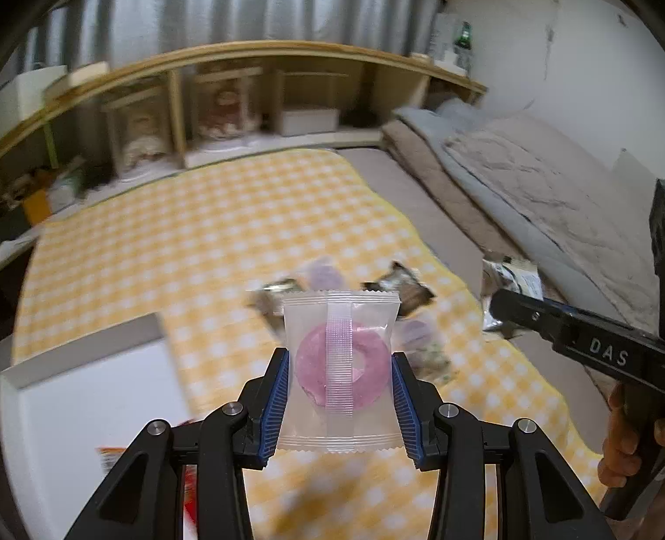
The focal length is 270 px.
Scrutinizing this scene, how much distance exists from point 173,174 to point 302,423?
23.01 inches

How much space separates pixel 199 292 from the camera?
0.331m

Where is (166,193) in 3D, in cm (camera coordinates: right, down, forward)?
(-32.9, -15.8, 44.9)

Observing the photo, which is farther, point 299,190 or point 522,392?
point 299,190

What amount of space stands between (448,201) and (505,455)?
1.990 feet

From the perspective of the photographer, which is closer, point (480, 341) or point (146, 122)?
point (480, 341)

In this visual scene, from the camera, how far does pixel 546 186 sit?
0.445 m

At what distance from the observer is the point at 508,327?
0.162m

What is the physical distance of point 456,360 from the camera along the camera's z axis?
309mm

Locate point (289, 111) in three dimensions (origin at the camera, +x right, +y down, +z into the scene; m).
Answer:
(-0.115, -0.420, 0.622)

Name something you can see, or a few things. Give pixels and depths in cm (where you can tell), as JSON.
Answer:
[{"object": "orange-red packet", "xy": [116, 455]}, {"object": "pink ring candy", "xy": [342, 368]}, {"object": "white box", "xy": [85, 390]}, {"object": "low wooden shelf", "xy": [177, 118], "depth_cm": 42.6}, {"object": "yellow checked cloth", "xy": [186, 245], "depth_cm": 37.7}]

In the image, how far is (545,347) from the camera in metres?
0.357

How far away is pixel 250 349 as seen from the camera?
0.967 feet

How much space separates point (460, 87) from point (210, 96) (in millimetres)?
868

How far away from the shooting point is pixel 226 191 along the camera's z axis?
471 mm

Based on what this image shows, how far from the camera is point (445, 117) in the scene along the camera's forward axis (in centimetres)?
65.5

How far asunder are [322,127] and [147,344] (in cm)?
69.1
